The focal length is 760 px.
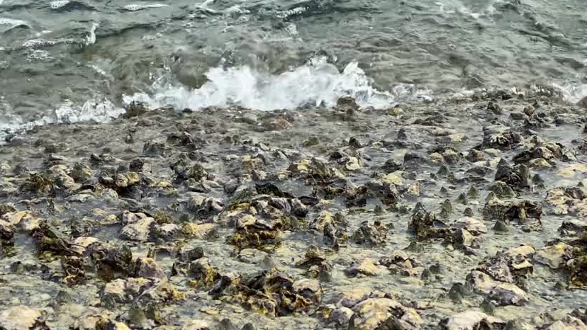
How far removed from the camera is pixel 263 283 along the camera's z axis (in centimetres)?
599

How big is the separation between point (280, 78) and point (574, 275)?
781 centimetres

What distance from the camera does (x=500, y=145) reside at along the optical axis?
32.5 ft

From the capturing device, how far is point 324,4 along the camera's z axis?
16.2 m

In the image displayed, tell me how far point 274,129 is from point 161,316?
5878 millimetres

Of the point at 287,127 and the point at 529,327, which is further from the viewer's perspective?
the point at 287,127

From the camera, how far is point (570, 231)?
7.22m

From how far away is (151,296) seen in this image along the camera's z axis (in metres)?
5.75

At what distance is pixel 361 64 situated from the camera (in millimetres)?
13752

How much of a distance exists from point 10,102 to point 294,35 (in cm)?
558

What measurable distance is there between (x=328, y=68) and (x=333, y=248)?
23.7 ft

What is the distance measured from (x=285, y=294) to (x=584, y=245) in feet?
9.45

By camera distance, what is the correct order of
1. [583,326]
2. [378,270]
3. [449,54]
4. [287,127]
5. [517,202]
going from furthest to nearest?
[449,54] > [287,127] > [517,202] > [378,270] > [583,326]

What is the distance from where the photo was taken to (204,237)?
7.15 meters

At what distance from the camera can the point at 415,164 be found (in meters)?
9.28

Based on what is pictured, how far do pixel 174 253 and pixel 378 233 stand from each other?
1.91 m

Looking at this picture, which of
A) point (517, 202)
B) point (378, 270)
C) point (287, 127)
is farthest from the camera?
point (287, 127)

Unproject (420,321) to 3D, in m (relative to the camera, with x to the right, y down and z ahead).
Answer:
(0.90, 1.11, 5.46)

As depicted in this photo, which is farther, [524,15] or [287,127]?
[524,15]

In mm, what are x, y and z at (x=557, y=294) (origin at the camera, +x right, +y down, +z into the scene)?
(2084, 1022, 6094)

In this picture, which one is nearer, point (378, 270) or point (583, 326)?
point (583, 326)

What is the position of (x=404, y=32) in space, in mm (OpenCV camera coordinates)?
(2202, -2644, 15158)

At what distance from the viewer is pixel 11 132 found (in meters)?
11.2
